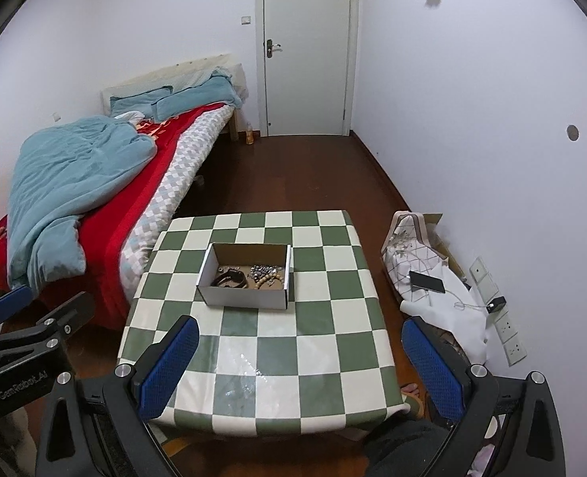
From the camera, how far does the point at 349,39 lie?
170.9 cm

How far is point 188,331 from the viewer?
0.327ft

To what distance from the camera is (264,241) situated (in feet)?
2.106

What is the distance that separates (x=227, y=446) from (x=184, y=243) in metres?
0.673

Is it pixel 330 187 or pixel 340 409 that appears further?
pixel 330 187

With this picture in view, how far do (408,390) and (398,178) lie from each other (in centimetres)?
128.3

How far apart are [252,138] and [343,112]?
0.968 meters

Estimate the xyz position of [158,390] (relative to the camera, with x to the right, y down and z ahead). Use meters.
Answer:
(-0.049, 0.054, 0.066)

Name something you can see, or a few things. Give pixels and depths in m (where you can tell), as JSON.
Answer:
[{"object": "green-and-cream checkered table", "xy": [322, 335], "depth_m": 0.450}, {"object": "phone", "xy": [427, 282], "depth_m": 0.818}, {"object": "black watch", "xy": [230, 278], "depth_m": 0.548}, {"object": "small open cardboard box", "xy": [244, 298], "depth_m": 0.469}, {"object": "wooden bead bracelet", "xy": [269, 280]}]

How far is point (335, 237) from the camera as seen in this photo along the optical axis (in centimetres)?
65.2

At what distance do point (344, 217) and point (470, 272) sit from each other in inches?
24.24

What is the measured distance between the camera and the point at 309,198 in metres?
1.590

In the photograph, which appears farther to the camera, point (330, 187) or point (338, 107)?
point (338, 107)

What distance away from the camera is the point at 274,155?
2075 mm

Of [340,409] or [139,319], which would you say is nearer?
[340,409]

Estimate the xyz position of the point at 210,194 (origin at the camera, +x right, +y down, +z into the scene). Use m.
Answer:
(-0.581, -0.312, 1.632)

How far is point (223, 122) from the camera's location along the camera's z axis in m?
1.584

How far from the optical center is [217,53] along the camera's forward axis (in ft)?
5.722
